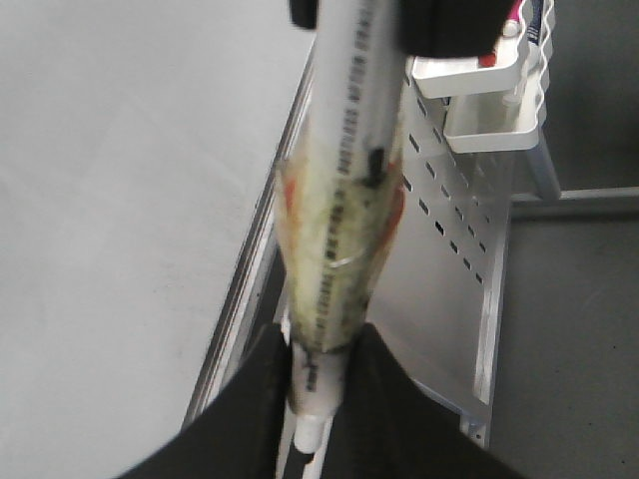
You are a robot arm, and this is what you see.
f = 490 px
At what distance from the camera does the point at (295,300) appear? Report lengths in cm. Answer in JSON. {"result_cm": 9.1}
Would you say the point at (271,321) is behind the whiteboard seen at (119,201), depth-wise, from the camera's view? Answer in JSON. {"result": true}
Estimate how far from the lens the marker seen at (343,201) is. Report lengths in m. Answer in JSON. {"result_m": 0.077}
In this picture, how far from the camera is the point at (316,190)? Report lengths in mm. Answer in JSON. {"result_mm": 77}
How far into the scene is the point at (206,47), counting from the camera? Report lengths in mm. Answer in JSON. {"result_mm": 209}
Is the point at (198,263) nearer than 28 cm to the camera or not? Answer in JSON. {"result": true}
